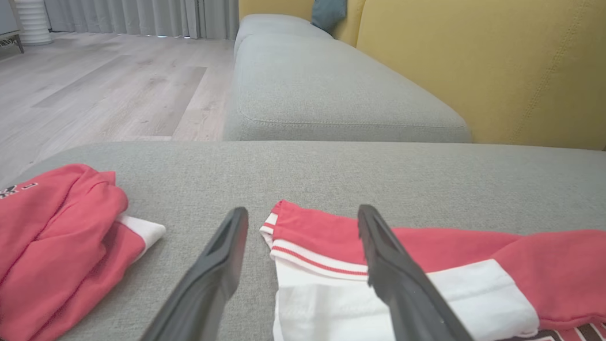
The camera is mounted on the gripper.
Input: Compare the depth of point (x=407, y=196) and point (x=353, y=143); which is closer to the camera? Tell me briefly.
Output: point (x=407, y=196)
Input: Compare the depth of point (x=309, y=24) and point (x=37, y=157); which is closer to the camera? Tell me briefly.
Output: point (x=37, y=157)
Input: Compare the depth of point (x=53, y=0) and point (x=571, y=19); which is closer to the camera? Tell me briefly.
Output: point (x=571, y=19)
